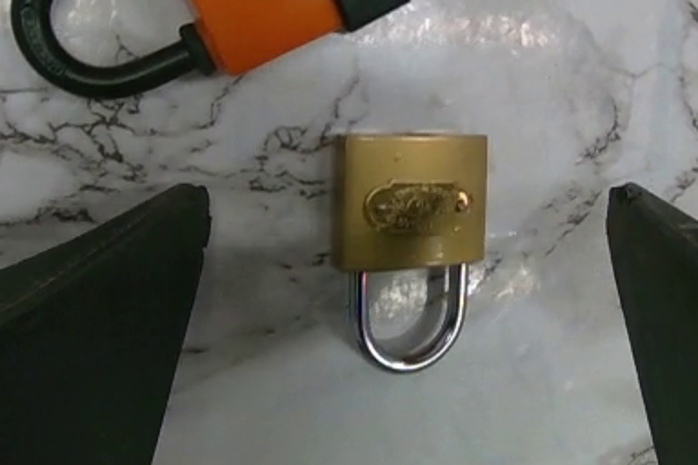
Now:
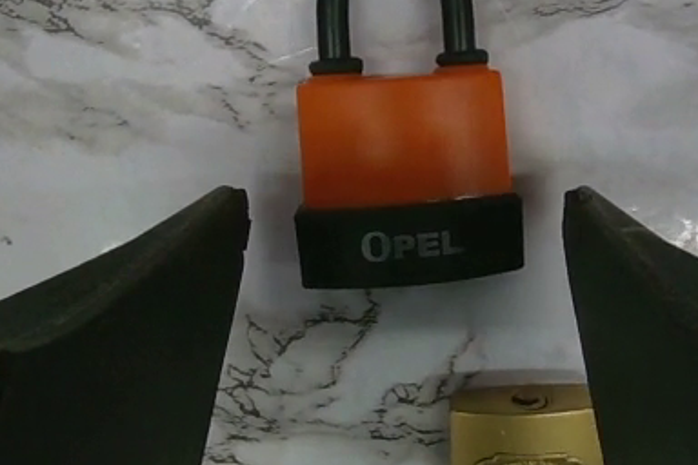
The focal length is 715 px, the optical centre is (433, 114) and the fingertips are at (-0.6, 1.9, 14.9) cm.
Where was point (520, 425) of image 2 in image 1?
[415, 149]
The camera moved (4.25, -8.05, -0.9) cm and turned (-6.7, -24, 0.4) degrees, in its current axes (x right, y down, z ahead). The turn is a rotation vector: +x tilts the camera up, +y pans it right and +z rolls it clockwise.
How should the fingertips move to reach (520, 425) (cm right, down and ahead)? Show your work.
Same point in image 1: (415, 149)
Lens distortion: small
Without the rotation = (415, 149) rotated by (6.7, 24, -0.4) degrees = (731, 62)
Parallax in y = 62 − 425 = -363 px
Pixels from centre = 62 − 114 = -52 px
Depth = (focal length × move down − pixels from centre × move ahead) ÷ parallax = (715 × (-8.05) − (-52) × (-0.9)) ÷ (-363) = (-5755.75 − 46.8) ÷ (-363) = -5802.55 ÷ (-363) = 16.0 cm
Right of the camera = (x − centre x) × depth ÷ focal length = (520 − 433) × 16.0 ÷ 715 = 1.9 cm
Down from the camera = (y − centre y) × depth ÷ focal length = (425 − 114) × 16.0 ÷ 715 = 7.0 cm
From the fingertips = (right, down, depth) − fingertips = (1.9, 7.0, 16.0) − (-0.6, 1.9, 14.9) = (2.5, 5.1, 1.1) cm
Between the fingers? no
